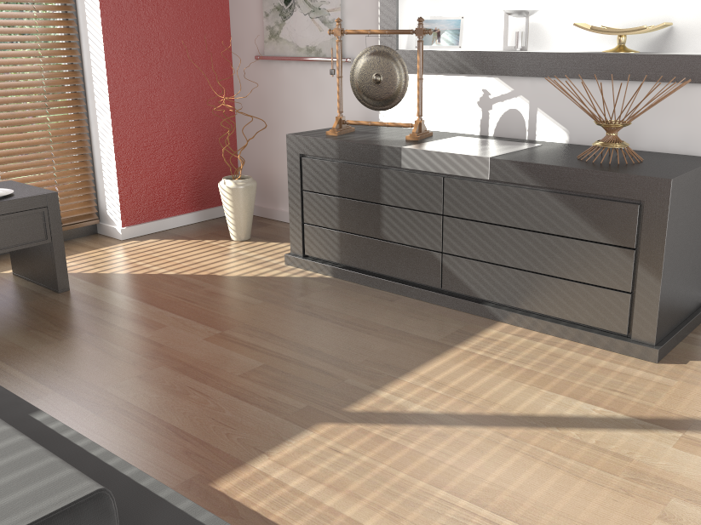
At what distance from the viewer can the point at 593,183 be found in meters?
2.45

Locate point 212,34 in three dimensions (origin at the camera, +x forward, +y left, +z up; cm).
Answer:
(418, 76, 126)

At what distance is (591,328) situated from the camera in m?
2.59

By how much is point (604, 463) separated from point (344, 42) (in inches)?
99.8

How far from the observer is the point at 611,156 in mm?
2682

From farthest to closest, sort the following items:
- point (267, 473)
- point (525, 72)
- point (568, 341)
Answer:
point (525, 72) > point (568, 341) > point (267, 473)

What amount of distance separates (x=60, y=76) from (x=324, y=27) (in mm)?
1321

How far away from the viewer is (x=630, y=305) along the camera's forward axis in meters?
2.48

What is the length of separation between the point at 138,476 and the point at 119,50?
109 inches

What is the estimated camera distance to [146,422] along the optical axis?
2.14 metres

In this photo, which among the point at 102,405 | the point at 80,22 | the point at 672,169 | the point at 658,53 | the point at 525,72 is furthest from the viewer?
the point at 80,22

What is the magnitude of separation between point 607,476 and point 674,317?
0.93 meters

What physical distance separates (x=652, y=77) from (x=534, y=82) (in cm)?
50

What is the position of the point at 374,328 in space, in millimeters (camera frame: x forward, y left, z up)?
(2761, -88, -242)

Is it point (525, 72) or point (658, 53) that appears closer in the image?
point (658, 53)

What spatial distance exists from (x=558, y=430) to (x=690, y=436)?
1.14 feet

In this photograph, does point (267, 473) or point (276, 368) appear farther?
point (276, 368)

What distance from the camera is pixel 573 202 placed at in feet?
8.25

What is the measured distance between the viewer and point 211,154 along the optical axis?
433cm

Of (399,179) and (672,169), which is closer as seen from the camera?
(672,169)

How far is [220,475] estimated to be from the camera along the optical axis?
188 cm

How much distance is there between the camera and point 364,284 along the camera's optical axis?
322 centimetres

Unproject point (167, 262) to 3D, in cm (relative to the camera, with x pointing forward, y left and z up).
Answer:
(359, 86, 0)
